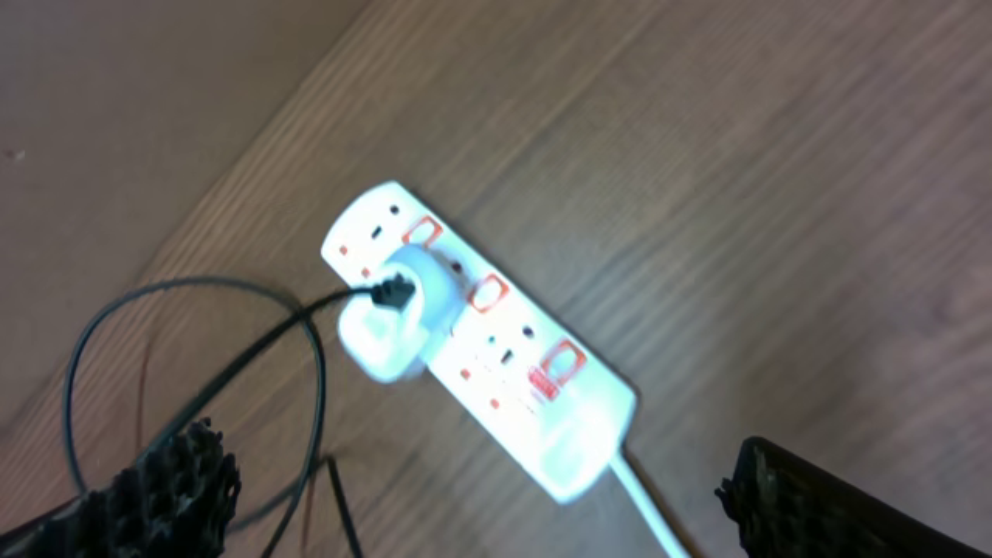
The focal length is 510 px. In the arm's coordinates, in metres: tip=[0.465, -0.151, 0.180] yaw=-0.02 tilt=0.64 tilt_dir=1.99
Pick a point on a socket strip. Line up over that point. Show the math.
Socket strip: pixel (546, 396)
Going straight down, the gripper lands at: (593, 394)
Offset right in the image ~ -0.023 m
Offset up in the image ~ -0.001 m
Image right, in the arm's axes = (cos(yaw), sin(yaw)) = (cos(-0.02), sin(-0.02)) = (1.000, -0.020)
Image up, in the arm's axes = (-sin(yaw), cos(yaw)) = (0.020, 1.000)
Move = offset right * image right + offset up * image up = -0.023 * (1.000, -0.020) + (-0.001) * (0.020, 1.000) = (-0.023, -0.001) m
Goal = tip + move = (0.465, -0.151) + (-0.023, -0.001) = (0.442, -0.152) m
Distance to move = sqrt((-0.023)**2 + (-0.001)**2) = 0.023 m
Lined up before moving (within 0.02 m)? 0.023 >= 0.02, so no
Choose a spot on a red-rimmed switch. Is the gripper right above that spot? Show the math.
Red-rimmed switch: pixel (490, 289)
Going straight down, the gripper lands at: (593, 394)
Offset right in the image ~ -0.054 m
Offset up in the image ~ 0.055 m
Image right, in the arm's axes = (cos(yaw), sin(yaw)) = (cos(-0.02), sin(-0.02)) = (1.000, -0.020)
Image up, in the arm's axes = (-sin(yaw), cos(yaw)) = (0.020, 1.000)
Move = offset right * image right + offset up * image up = -0.054 * (1.000, -0.020) + 0.055 * (0.020, 1.000) = (-0.053, 0.056) m
Goal = tip + move = (0.465, -0.151) + (-0.053, 0.056) = (0.412, -0.095) m
Distance to move = sqrt((-0.053)**2 + 0.056**2) = 0.077 m
Lined up (within 0.02 m)? 0.077 >= 0.02, so no
